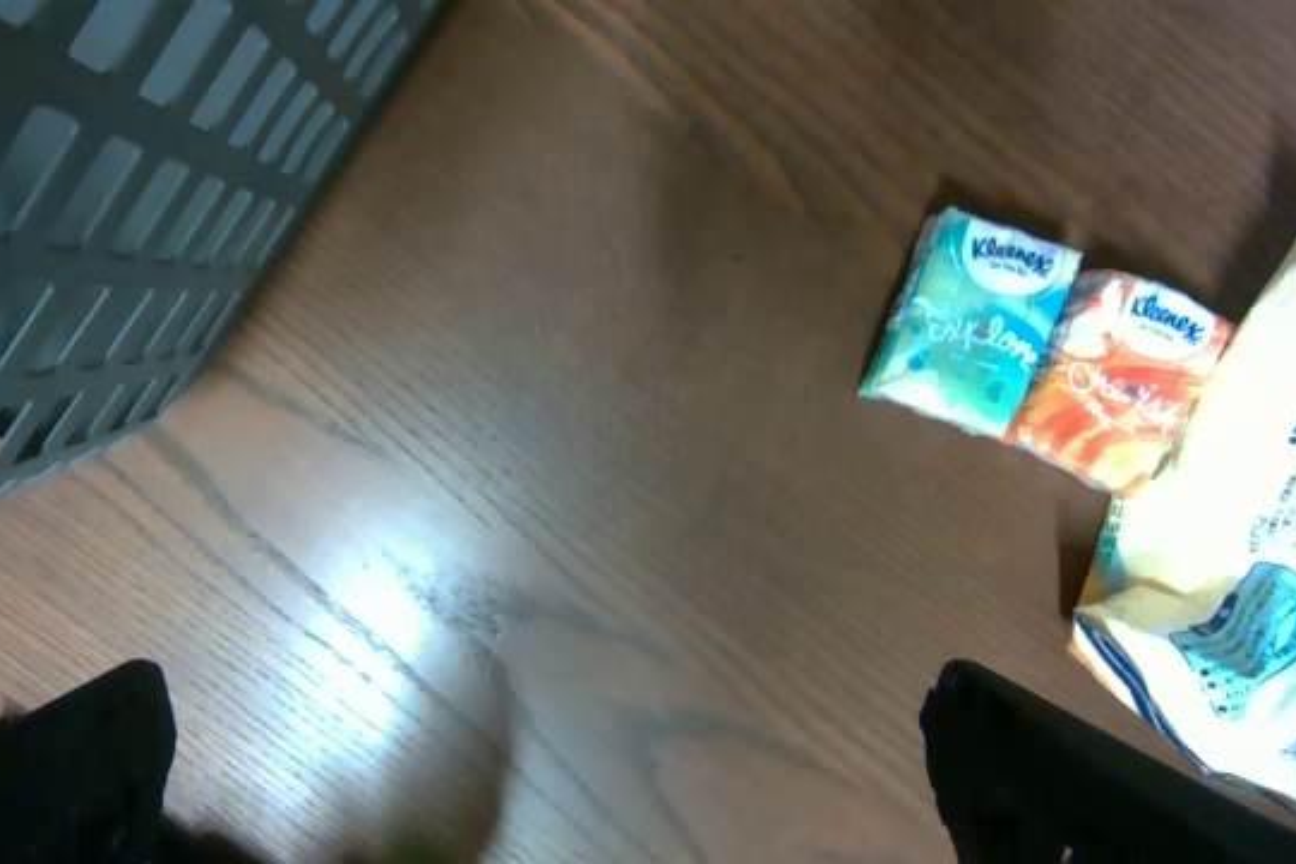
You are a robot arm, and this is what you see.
Q1. Which has the larger distance to the camera, the teal packet near column 992, row 277 or the grey basket near column 51, row 159?
a. the grey basket
b. the teal packet
A1. b

Q2. Planning a pinch grasp: is the teal packet near column 992, row 277 narrower than the 0.023 metres finger gap?
a. Yes
b. No
A2. b

